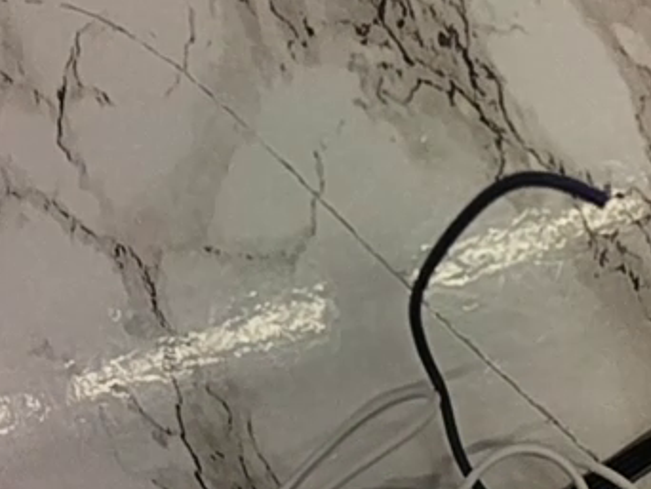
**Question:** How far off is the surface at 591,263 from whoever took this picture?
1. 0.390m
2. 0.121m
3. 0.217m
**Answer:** 2

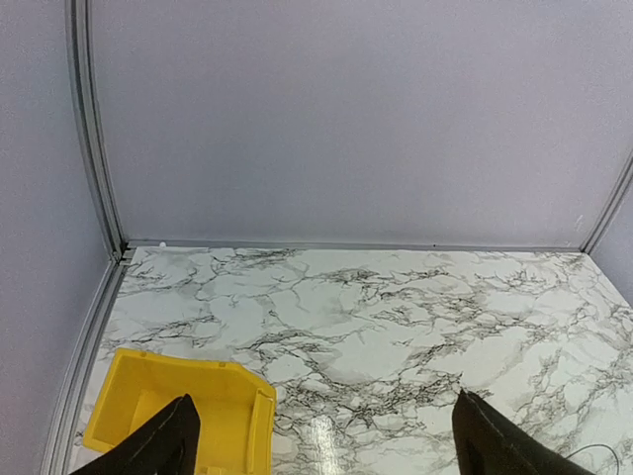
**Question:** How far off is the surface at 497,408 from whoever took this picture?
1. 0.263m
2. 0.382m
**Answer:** 2

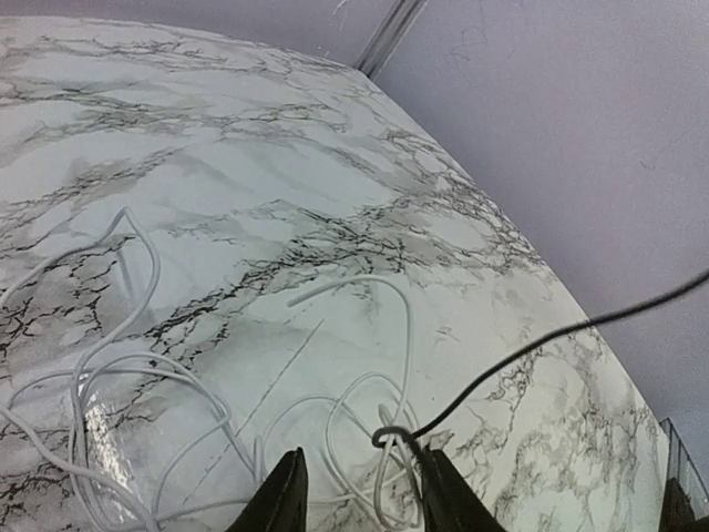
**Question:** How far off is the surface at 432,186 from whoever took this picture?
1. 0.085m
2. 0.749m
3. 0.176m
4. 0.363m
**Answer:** 4

